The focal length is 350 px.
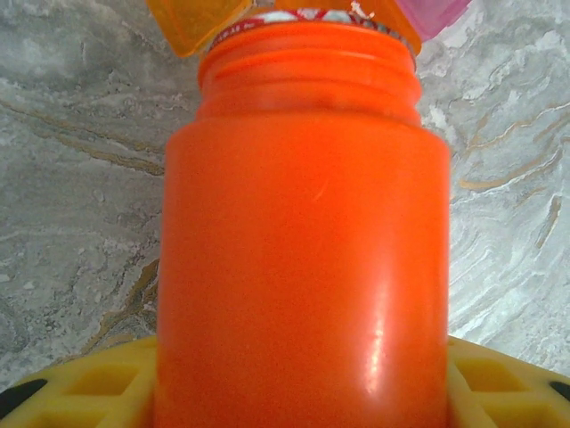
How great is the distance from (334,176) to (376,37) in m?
0.028

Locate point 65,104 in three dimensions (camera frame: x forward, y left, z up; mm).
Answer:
(101, 65, 32)

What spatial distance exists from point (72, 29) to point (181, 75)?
0.032 meters

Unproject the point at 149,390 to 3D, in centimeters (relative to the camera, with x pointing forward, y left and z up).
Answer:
(6.1, 2.5, -3.1)

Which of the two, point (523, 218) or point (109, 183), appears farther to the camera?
point (523, 218)

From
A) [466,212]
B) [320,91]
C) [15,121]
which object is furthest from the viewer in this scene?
[466,212]

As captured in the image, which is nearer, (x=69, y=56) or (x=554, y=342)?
(x=69, y=56)

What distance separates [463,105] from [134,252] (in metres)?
0.130

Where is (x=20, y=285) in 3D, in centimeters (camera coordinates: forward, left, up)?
(10.2, 8.0, -2.1)

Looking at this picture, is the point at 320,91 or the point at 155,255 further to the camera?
the point at 155,255

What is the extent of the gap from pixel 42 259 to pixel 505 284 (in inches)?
6.76

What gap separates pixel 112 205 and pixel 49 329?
0.042m

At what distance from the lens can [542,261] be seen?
0.151 metres

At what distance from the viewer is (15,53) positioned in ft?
0.318

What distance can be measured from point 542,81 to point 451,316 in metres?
0.103

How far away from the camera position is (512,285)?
14.8cm

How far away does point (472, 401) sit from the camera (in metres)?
0.057

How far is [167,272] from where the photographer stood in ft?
0.202

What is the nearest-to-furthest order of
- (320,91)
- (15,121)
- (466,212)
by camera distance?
(320,91)
(15,121)
(466,212)

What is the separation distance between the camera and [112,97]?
10.4cm

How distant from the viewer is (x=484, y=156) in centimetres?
13.8

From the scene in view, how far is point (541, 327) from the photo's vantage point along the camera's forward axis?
15.4 centimetres

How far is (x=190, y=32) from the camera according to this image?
0.267 feet
